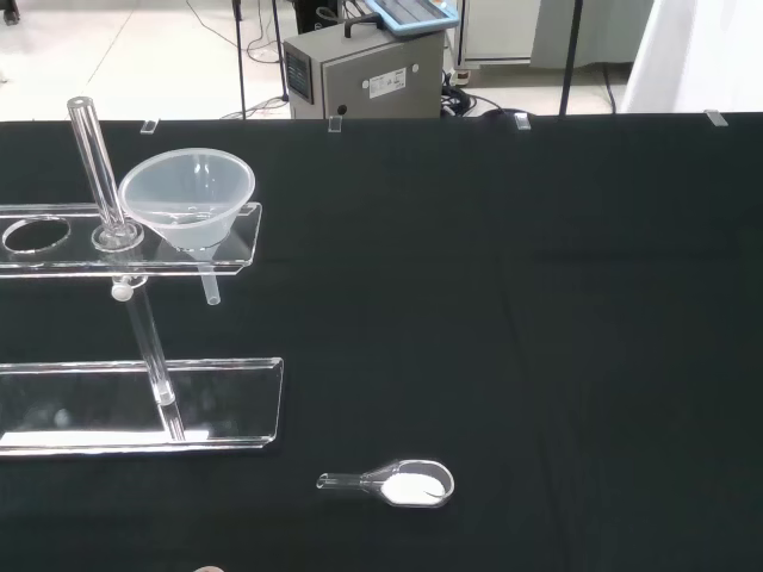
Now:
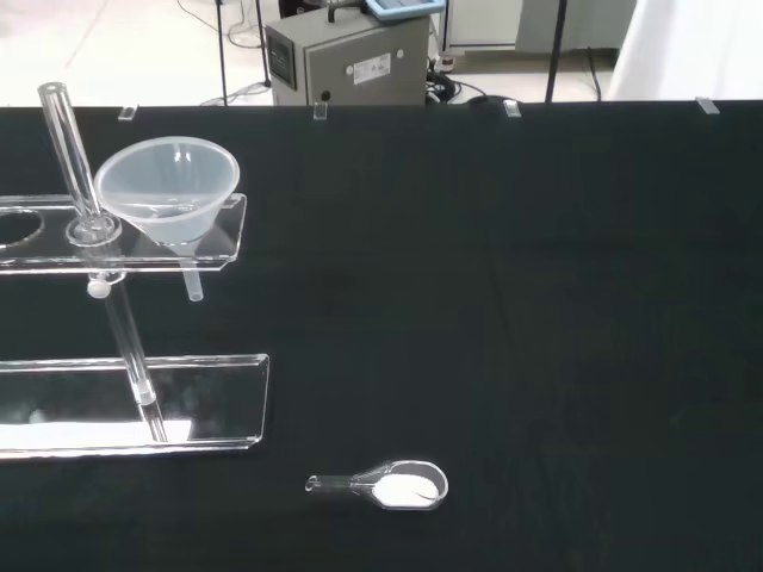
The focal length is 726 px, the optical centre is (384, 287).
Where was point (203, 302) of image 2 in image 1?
[220, 306]
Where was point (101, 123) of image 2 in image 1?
[124, 136]
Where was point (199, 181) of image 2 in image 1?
[217, 190]
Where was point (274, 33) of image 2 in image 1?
[292, 49]
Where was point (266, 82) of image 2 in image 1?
[284, 97]
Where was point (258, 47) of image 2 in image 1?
[276, 62]
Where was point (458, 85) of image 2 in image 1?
[473, 98]
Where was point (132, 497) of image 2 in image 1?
[152, 492]
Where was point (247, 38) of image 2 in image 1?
[265, 54]
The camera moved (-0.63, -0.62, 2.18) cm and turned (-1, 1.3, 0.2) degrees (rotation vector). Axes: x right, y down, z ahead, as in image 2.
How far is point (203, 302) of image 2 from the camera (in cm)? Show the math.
Match in image 1: (220, 306)
Lens distortion: small
Without the rotation = (220, 306) rotated by (1, -1.3, -0.2) degrees = (203, 294)
Disparity in y = 294 - 302 = -8 px, too small to triangulate
Depth by eye ≈ 71.3 cm
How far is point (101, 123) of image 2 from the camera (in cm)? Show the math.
Match in image 1: (124, 136)
Lens distortion: small
Without the rotation = (124, 136) rotated by (1, -1.3, -0.2) degrees = (104, 122)
Disparity in x = 104 - 101 = 3 px, too small to triangulate
Depth by eye ≈ 97.6 cm
